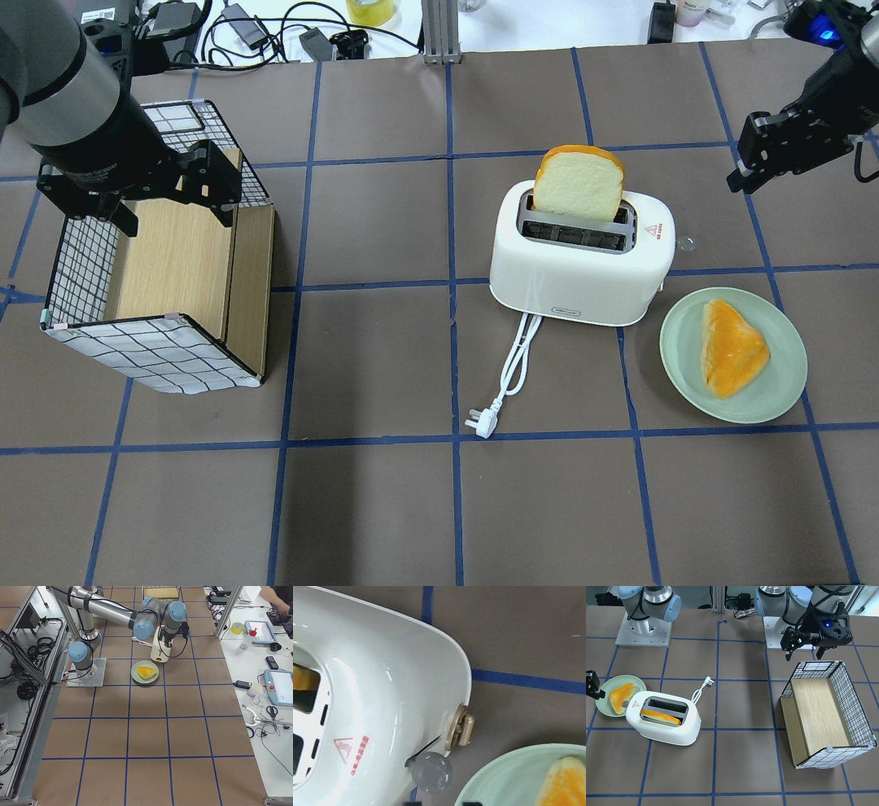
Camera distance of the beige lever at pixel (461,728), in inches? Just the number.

13.8

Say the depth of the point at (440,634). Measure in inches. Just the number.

14.7

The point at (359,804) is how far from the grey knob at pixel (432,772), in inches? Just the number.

1.8

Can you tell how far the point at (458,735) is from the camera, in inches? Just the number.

14.0

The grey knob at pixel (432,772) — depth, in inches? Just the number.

9.8

